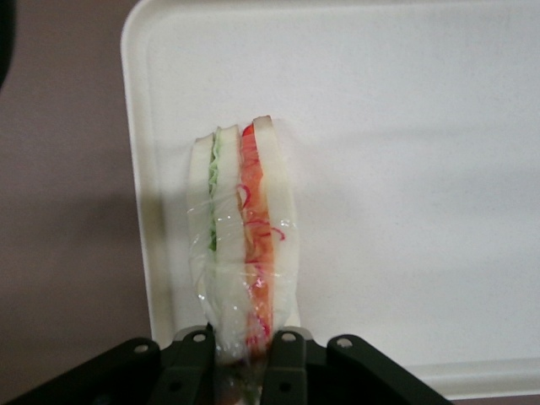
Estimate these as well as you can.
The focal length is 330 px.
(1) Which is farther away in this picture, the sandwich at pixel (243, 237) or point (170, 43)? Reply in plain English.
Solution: Farther: point (170, 43)
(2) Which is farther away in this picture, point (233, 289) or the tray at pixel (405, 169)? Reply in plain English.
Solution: Farther: the tray at pixel (405, 169)
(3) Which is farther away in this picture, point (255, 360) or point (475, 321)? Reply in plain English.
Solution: Farther: point (475, 321)
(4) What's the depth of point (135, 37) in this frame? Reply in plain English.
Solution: I'd say 19.4 cm.
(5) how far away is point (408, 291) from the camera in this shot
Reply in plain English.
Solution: Depth: 22.2 cm.
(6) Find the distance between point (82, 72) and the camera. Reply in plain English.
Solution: About 20.0 cm.
